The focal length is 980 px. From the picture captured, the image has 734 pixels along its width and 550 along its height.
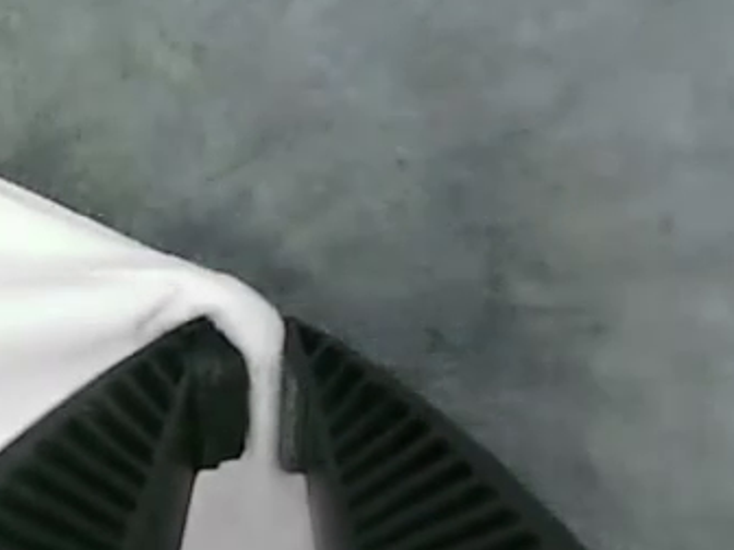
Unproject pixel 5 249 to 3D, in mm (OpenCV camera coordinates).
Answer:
(-52, -4, 140)

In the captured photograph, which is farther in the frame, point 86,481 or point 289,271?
point 289,271

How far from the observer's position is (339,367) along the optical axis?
12.4 centimetres

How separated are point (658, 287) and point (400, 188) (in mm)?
61

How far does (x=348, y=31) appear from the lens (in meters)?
0.187

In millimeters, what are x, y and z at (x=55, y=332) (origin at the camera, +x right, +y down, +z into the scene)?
(-44, 8, 139)

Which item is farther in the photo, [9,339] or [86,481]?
[9,339]

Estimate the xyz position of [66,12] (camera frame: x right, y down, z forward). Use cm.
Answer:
(-5.1, -4.5, 16.4)

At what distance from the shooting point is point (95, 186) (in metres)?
0.161

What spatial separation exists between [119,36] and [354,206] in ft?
0.171

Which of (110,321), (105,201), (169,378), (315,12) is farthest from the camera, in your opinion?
(315,12)

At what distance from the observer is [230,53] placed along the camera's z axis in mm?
176

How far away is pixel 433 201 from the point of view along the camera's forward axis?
0.189 metres

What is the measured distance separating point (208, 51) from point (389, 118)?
37 mm

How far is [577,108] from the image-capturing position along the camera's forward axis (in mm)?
208

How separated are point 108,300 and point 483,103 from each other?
0.092 m

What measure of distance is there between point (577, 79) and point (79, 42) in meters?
0.105

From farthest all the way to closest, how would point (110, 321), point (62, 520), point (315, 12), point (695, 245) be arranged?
point (695, 245) > point (315, 12) > point (110, 321) > point (62, 520)

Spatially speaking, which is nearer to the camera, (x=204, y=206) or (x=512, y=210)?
(x=204, y=206)

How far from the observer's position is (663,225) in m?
0.212

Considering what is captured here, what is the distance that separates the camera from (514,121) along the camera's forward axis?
0.200 m

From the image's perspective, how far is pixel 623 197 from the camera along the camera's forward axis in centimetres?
20.9
